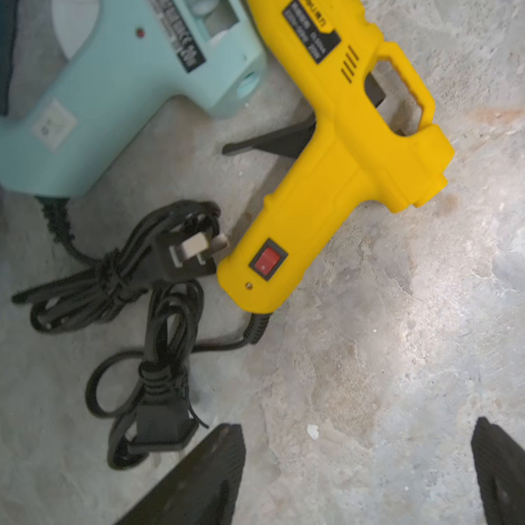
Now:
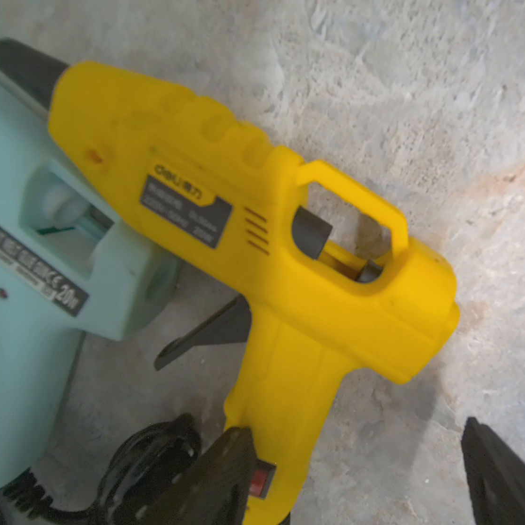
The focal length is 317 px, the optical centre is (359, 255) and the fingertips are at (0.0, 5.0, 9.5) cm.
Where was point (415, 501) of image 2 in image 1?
[361, 346]
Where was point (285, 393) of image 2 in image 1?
[316, 196]
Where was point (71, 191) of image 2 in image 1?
out of view
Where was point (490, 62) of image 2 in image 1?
[508, 34]
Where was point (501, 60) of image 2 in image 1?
[514, 36]
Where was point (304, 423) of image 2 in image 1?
[318, 228]
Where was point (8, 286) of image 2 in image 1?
[148, 29]
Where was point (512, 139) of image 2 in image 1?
[506, 89]
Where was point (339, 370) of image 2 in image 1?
[360, 193]
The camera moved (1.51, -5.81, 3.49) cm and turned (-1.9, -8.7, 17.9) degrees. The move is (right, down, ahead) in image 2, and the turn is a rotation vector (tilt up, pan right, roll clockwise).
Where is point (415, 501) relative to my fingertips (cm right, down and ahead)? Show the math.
Match in image 1: (361, 346)
Lens distortion: small
Without the rotation = (361, 346) rotated by (1.9, 8.7, -17.9) degrees = (435, 324)
Parallax in y = 324 - 501 = -177 px
Pixels from centre = 324 - 255 = 69 px
Depth = (focal length * move down - pixels from centre * move ahead) / parallax = (317 * (-5.81) - 69 * 3.49) / (-177) = (-1841.77 - 240.81) / (-177) = -2082.58 / (-177) = 11.8 cm
Right of the camera: about 2.1 cm
Down from the camera: about 8.5 cm
From the fingertips = (right, down, depth) - fingertips = (2.1, 8.5, 11.8) - (0.0, 5.0, 9.5) = (2.1, 3.5, 2.3) cm
Between the fingers? no
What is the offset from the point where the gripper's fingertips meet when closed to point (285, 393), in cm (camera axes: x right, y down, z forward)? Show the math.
Match in image 1: (316, 196)
Lens distortion: small
Without the rotation = (316, 196) rotated by (1.9, 8.7, -17.9) degrees = (346, 195)
Parallax in y = 195 - 393 = -198 px
Pixels from centre = 195 - 255 = -60 px
Depth = (focal length * move down - pixels from centre * move ahead) / parallax = (317 * (-5.81) - (-60) * 3.49) / (-198) = (-1841.77 - (-209.4)) / (-198) = -1632.37 / (-198) = 8.2 cm
Right of the camera: about -1.9 cm
Down from the camera: about 3.4 cm
From the fingertips = (right, down, depth) - fingertips = (-1.9, 3.4, 8.2) - (0.0, 5.0, 9.5) = (-1.9, -1.6, -1.3) cm
Between the fingers? no
